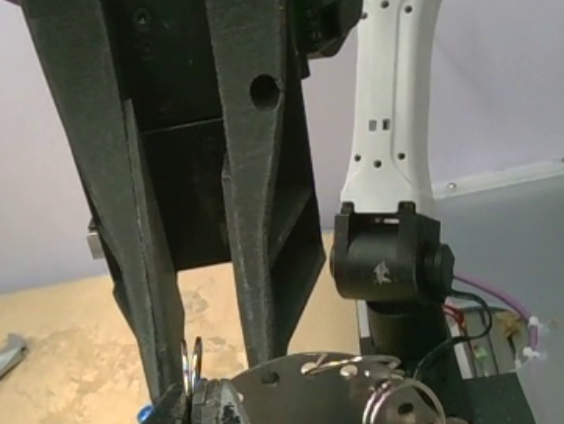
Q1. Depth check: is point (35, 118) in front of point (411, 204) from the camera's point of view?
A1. No

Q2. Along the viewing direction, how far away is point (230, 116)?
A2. 17.9 cm

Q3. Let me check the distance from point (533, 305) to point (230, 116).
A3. 51.0 cm

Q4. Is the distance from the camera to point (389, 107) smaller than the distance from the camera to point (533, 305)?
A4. Yes

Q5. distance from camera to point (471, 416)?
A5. 51.7 cm

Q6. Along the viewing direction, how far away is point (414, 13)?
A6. 51.7 cm

